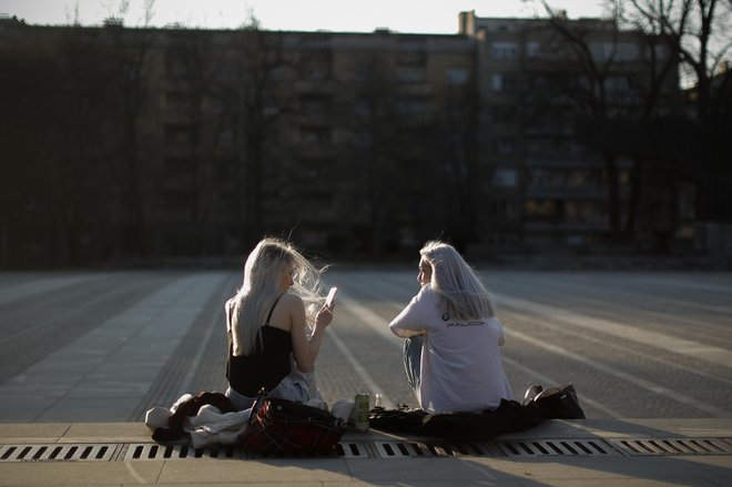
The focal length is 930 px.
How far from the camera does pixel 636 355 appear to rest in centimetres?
1234

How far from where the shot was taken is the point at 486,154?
71.9 m

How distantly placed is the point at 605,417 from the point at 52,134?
133ft

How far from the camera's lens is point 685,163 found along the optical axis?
42281 mm

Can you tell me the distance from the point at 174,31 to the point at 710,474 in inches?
1866

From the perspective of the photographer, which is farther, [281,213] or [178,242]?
[281,213]

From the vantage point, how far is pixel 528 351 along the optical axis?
42.2 ft

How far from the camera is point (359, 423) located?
6652mm

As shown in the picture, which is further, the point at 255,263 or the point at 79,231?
the point at 79,231

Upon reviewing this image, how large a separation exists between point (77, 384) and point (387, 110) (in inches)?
1866

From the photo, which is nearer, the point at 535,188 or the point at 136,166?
the point at 136,166

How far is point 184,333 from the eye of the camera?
14836mm

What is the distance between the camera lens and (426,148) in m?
57.6

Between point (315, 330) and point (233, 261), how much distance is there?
118 feet

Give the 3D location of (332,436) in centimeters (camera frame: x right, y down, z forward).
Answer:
(-22, 126, 608)

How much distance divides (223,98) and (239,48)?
3.00 m

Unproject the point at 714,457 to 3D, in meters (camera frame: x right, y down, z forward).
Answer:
(2.28, 1.40, 6.11)

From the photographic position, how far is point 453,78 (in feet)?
250

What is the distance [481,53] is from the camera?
7631cm

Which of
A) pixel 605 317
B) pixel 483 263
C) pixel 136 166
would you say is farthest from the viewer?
pixel 136 166

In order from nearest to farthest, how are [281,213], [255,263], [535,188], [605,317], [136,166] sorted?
[255,263] < [605,317] < [136,166] < [281,213] < [535,188]

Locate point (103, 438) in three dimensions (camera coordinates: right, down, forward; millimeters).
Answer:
(-1826, 1359, 6500)

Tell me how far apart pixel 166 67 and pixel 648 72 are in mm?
28177
